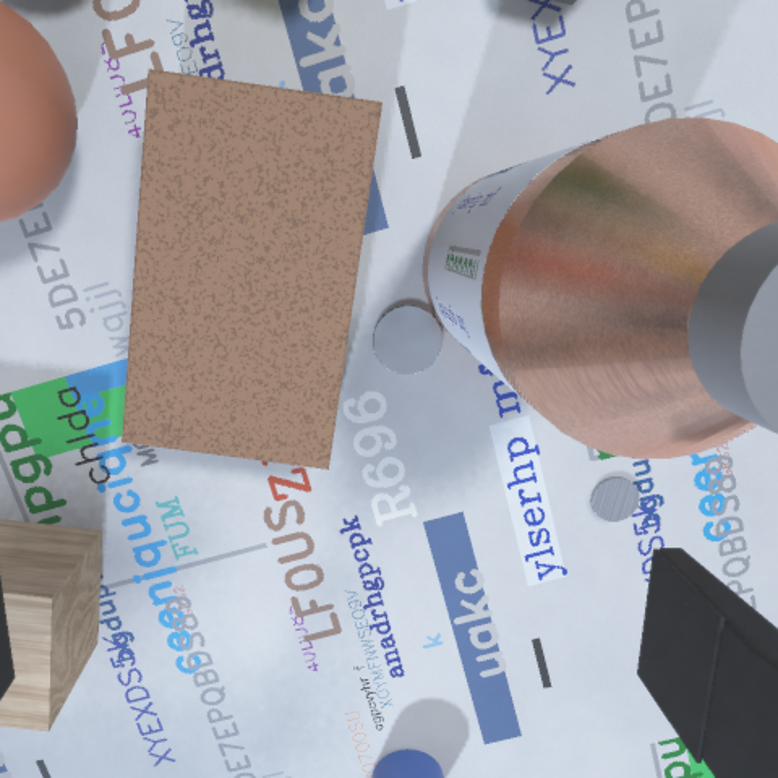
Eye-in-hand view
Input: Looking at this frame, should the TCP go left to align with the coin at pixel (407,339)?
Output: no
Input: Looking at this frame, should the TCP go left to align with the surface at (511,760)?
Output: no
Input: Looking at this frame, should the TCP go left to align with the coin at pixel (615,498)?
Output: no
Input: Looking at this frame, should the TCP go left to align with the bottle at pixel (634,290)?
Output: no
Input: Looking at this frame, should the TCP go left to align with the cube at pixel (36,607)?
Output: yes
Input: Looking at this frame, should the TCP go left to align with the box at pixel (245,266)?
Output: yes
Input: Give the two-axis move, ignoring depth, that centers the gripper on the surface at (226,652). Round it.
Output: 4 centimeters left, 11 centimeters down
